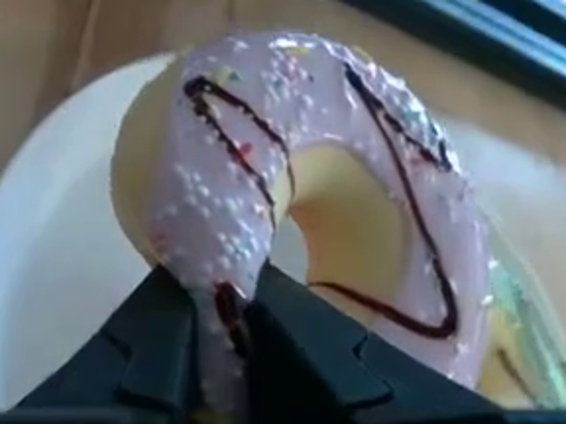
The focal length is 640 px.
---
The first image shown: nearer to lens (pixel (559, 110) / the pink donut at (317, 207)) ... the pink donut at (317, 207)
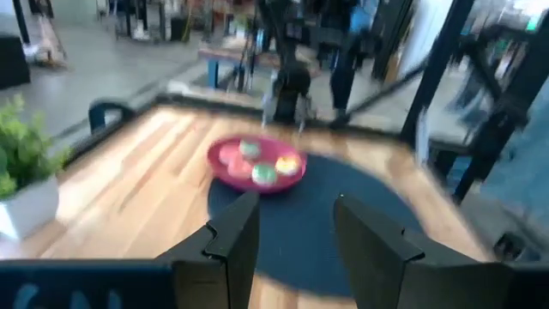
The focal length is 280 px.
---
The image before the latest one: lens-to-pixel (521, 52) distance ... 32.8 cm
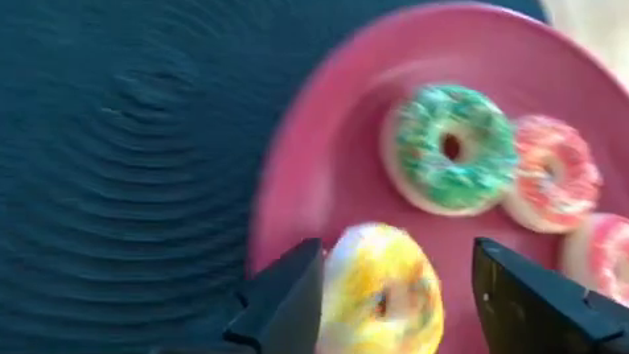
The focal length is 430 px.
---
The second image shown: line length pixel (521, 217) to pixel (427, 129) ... 210.3 cm
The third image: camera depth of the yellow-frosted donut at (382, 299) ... 10.3 cm
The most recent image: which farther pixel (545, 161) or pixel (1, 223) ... pixel (545, 161)
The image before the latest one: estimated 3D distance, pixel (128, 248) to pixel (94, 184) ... 17.3 cm
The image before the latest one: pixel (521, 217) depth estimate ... 213.8 cm
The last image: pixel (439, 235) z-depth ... 14.6 cm
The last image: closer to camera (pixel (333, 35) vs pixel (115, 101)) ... pixel (115, 101)
